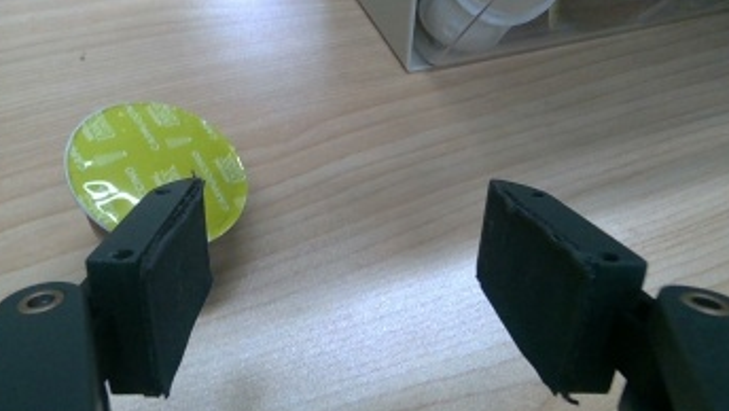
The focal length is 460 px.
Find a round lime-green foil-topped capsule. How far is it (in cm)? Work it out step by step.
Location: (143, 145)
Endpoints: (65, 159), (244, 177)
Apparent size = √((244 − 65)² + (177 − 159)²) = 180 px
Physical size ≈ 5.2 cm
Depth = focal length × physical size / apparent size = 460 × 5.2 / 180 = 13.3 cm
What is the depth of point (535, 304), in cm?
8.6
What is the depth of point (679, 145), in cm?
19.6
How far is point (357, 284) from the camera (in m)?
0.155
